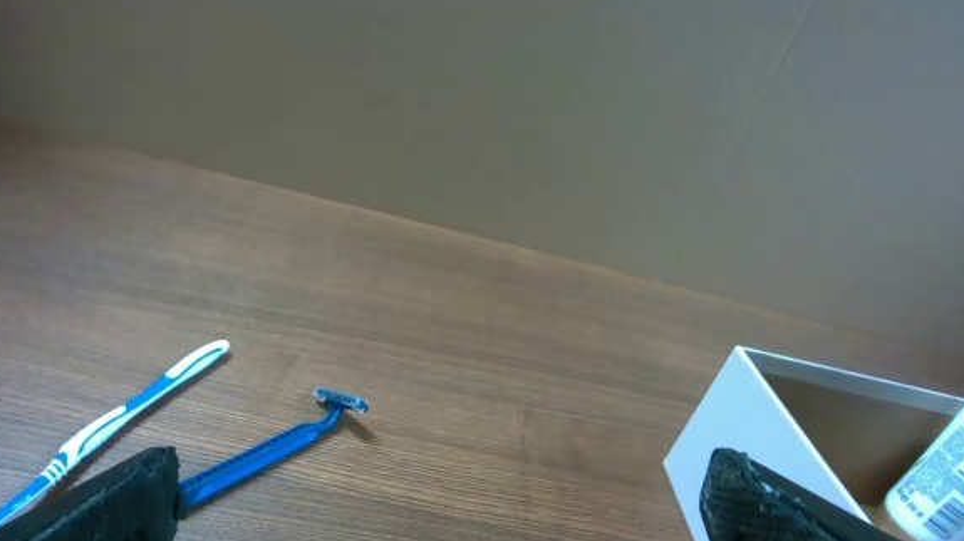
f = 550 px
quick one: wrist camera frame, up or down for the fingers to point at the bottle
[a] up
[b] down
b
